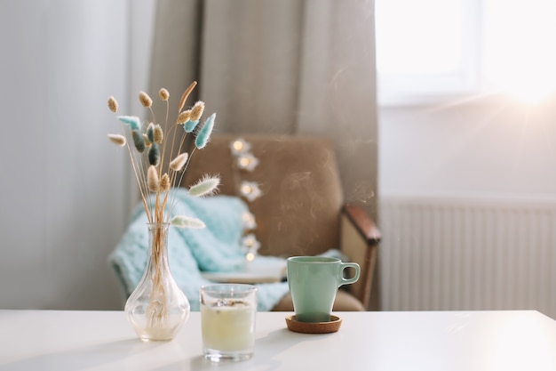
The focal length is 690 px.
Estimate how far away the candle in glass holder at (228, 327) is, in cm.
72.6
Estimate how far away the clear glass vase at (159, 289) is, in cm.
80.6
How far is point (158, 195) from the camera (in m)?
0.806
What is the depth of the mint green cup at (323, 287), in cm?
85.4
